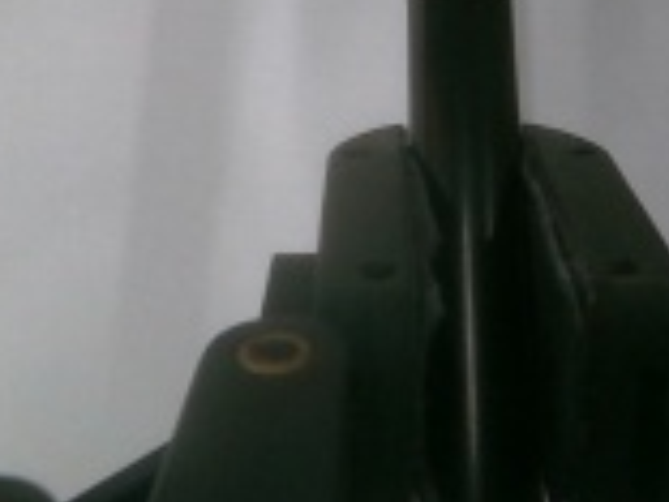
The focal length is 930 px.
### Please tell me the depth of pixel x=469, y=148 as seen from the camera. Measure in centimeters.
I'd estimate 8.8 cm.

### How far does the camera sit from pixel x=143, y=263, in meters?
That's 0.158 m.

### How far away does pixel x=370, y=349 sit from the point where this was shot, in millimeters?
The depth is 73 mm.

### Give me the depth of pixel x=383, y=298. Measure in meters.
Its depth is about 0.074 m.

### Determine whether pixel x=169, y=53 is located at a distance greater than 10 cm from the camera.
Yes

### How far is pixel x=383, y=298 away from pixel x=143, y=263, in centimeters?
Roughly 9.1 cm.

